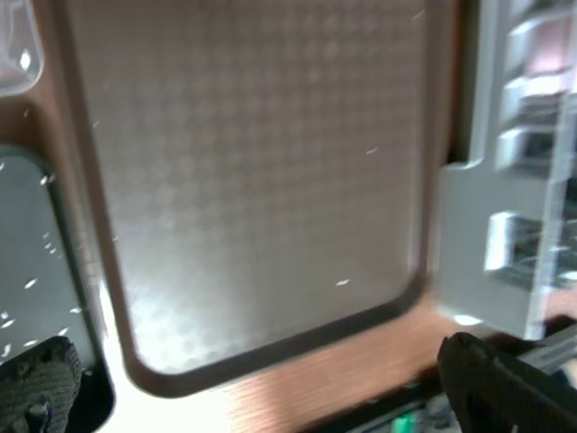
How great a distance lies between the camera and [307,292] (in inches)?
13.65

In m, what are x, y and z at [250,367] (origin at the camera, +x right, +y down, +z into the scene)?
(-0.033, 0.130, 0.333)

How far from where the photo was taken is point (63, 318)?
0.819 feet

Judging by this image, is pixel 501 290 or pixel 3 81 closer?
pixel 3 81

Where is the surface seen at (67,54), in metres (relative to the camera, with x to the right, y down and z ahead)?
(-0.129, -0.095, 0.217)

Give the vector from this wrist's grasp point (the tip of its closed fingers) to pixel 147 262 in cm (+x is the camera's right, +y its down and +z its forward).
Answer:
(-9.2, -0.1, 17.6)

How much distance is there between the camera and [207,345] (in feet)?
1.019

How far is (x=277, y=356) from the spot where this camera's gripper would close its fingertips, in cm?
26.6

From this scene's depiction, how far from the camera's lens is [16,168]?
0.717 feet

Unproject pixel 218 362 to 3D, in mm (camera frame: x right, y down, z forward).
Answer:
(-59, 121, 319)

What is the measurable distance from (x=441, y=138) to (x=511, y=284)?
0.143m

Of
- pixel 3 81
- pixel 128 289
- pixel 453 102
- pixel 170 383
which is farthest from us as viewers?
pixel 453 102

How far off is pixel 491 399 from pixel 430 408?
0.423 metres

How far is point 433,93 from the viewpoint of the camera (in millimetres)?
357

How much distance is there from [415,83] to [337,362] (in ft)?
0.881

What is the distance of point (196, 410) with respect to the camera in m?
0.320

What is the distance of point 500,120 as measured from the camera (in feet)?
1.103

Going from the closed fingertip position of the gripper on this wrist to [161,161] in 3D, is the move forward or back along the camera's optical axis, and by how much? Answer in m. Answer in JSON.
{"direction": "forward", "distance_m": 0.165}

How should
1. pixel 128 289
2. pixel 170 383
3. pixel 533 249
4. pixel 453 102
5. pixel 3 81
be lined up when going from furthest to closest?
pixel 453 102 > pixel 533 249 > pixel 170 383 > pixel 128 289 > pixel 3 81

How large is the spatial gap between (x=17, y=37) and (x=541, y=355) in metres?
0.627

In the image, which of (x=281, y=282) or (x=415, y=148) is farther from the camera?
(x=415, y=148)

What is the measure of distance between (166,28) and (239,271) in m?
0.181

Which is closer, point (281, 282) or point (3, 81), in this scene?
point (3, 81)

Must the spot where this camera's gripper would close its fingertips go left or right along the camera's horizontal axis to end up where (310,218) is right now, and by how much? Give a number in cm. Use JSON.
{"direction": "right", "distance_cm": 2.7}

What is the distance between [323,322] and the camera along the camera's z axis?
0.363 metres

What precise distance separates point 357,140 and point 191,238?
0.526 ft

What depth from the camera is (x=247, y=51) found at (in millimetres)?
272
